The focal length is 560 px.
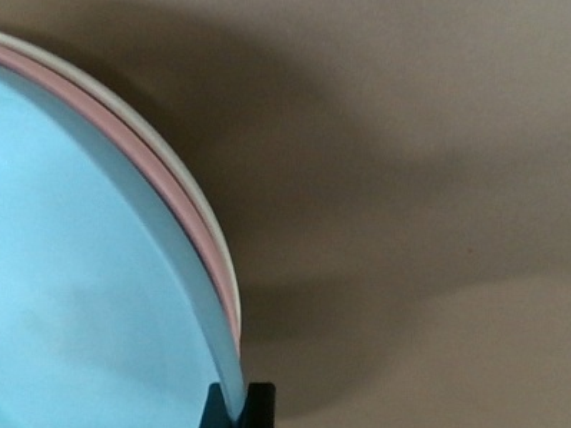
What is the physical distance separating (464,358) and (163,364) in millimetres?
115

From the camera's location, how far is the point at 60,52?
18.4 cm

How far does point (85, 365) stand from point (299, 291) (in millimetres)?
83

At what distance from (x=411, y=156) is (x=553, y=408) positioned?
0.122 meters

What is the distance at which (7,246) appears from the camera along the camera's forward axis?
0.188 meters

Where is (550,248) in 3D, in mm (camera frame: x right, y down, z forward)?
(89, 12, 186)

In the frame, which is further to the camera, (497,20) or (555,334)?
(555,334)

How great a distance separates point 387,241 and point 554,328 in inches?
2.74

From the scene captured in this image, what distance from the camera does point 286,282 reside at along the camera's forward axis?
0.693ft

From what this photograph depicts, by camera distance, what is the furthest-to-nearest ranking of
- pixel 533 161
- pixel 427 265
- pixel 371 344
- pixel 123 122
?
pixel 371 344 > pixel 427 265 > pixel 533 161 > pixel 123 122

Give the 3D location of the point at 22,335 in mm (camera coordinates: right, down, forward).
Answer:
(-98, 45, 204)

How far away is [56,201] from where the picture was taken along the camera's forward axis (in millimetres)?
170

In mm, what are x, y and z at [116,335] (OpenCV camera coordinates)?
(-57, 41, 188)

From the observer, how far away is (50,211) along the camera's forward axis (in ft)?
0.569

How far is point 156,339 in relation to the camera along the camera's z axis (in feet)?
0.587

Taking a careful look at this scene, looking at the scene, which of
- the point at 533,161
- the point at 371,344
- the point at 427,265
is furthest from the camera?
the point at 371,344

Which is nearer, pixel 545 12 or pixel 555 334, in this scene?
pixel 545 12

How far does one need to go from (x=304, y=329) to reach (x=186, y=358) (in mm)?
62

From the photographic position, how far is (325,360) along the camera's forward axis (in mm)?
228

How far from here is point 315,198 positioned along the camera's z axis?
0.630 ft

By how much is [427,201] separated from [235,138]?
0.068 meters

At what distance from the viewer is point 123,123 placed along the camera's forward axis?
144 millimetres

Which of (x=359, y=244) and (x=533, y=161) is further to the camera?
(x=359, y=244)
